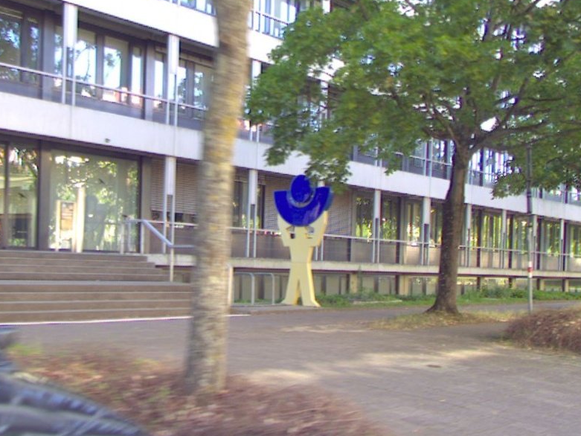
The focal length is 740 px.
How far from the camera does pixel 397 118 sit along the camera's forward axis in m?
14.2

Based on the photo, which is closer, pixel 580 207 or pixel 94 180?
pixel 94 180

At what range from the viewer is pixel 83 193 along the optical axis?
64.3 feet

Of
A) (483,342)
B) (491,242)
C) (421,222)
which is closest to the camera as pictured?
(483,342)

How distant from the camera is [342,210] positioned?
30830mm

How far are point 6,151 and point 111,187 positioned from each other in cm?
336

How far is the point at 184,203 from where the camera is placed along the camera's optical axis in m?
24.1

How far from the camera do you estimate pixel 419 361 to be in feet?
34.9

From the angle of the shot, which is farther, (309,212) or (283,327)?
(309,212)

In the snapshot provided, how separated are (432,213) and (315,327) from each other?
67.1 feet

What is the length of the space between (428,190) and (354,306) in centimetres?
1403

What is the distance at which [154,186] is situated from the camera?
23.1m

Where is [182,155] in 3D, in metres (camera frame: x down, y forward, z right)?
(-1.86, 22.53, -3.31)

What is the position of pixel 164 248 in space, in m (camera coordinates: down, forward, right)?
(0.87, 21.91, -3.80)

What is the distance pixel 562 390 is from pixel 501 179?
47.8 ft

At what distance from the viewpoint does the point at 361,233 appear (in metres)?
29.7

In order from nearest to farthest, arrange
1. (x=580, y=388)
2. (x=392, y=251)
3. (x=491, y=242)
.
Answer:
(x=580, y=388) < (x=392, y=251) < (x=491, y=242)

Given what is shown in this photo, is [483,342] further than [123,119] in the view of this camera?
No

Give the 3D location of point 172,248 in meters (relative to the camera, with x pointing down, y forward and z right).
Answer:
(0.89, 22.21, -3.59)

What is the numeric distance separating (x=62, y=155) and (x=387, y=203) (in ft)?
58.5

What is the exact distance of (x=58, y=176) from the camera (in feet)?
68.9

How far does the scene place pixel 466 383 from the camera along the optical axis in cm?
912

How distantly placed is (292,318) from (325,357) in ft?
19.4
